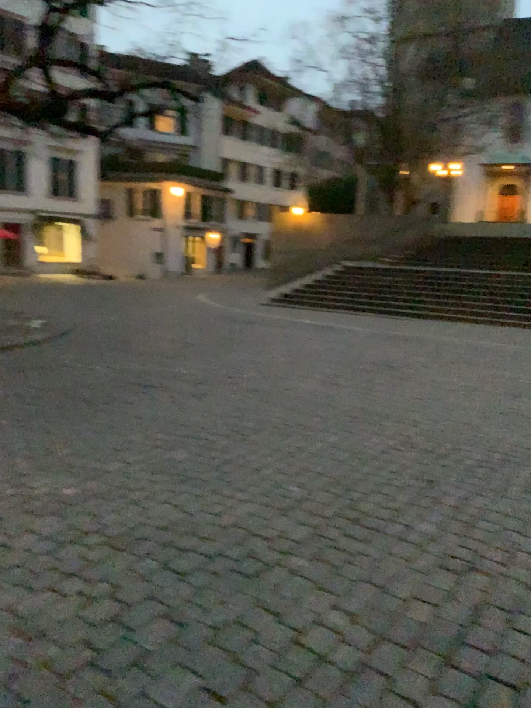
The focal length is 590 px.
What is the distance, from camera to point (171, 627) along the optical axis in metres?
2.17

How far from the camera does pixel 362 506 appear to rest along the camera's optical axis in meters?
3.36

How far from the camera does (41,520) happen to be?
3.01 metres

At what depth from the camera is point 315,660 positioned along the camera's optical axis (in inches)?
79.7

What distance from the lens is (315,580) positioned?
2537 millimetres

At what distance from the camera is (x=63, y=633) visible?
6.96 feet

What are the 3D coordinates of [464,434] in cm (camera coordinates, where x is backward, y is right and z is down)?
(-484, 164, 72)

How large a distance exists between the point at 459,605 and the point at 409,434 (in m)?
2.47

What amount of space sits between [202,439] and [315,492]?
4.10 ft

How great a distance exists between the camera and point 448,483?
375 centimetres

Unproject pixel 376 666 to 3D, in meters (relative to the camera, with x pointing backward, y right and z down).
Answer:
(-2.01, 0.38, 1.09)

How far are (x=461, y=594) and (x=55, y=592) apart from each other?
1.67 metres

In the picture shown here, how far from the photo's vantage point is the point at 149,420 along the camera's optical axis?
4934 mm

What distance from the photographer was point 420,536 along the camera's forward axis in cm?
299

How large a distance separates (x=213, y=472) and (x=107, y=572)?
134 cm

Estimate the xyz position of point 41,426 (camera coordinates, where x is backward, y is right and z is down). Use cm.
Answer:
(-463, -175, 62)

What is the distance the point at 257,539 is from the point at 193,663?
3.10 ft
